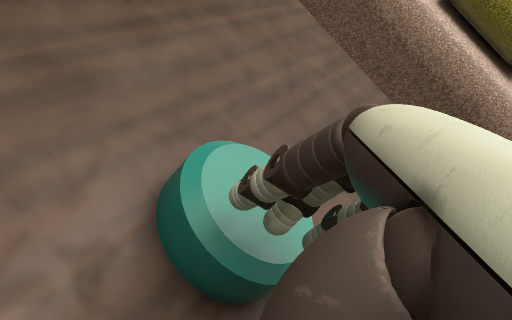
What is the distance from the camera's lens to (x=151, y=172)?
260 mm

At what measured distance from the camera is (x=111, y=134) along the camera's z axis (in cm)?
25.8

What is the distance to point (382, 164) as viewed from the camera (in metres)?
0.094

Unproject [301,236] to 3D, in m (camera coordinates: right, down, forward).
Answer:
(0.026, 0.043, 0.251)

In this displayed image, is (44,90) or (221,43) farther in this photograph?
(221,43)

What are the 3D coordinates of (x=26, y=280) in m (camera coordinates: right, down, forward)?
(-0.096, 0.051, 0.187)

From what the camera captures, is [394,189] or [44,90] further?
[44,90]

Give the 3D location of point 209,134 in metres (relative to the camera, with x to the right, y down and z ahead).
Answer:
(-0.032, -0.018, 0.311)

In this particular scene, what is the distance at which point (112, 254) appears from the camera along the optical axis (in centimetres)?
21.6

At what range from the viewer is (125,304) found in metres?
0.206

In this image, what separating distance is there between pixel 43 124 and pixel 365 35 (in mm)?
1175

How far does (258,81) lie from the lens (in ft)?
1.281

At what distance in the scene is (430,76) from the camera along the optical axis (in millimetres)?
1236

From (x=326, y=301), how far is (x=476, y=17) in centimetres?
146.6

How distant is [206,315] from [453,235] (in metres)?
0.184

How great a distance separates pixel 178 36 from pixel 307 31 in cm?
21.1

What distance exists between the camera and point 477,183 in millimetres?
69

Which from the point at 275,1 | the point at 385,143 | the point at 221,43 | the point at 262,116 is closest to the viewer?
the point at 385,143

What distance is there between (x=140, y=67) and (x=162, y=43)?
0.040m

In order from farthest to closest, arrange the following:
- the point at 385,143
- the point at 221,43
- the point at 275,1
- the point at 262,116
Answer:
the point at 275,1 > the point at 221,43 > the point at 262,116 > the point at 385,143

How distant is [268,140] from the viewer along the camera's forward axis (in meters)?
0.349

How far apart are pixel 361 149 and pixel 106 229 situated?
0.158m
